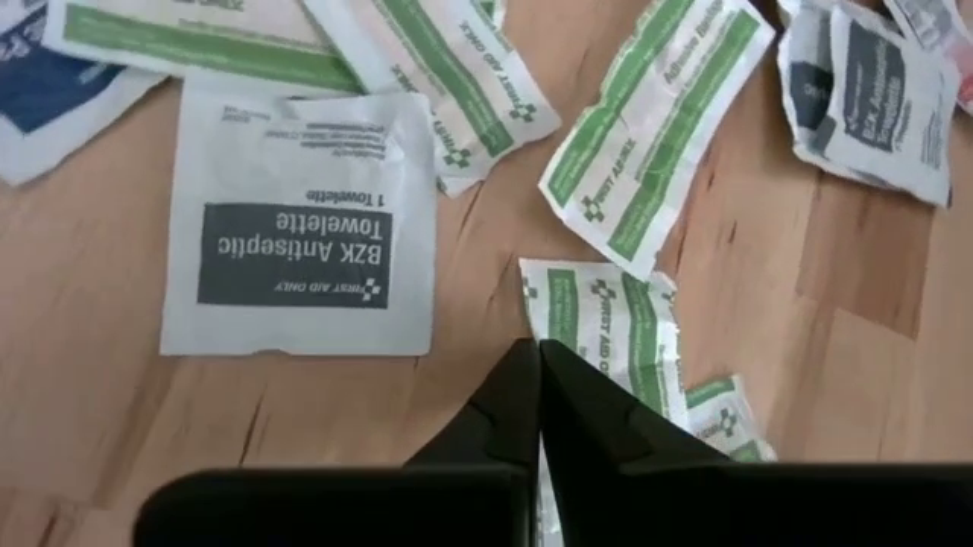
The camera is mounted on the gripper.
Compared to 3 inches, is the white antiseptic towelette packet @ (297, 245) wider? Answer in JSON.
Answer: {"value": false}
Between the green-and-white strip packet @ (608, 325) and the white antiseptic towelette packet @ (297, 245), how far is it, in inches? Answer in JSON.
Answer: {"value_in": 2.9}
distance camera the white antiseptic towelette packet @ (297, 245)
[inches] Answer in JSON.
Answer: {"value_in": 4.0}
please estimate depth for the green-and-white strip packet @ (608, 325)
[inches] Answer in JSON.
Answer: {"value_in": 4.7}
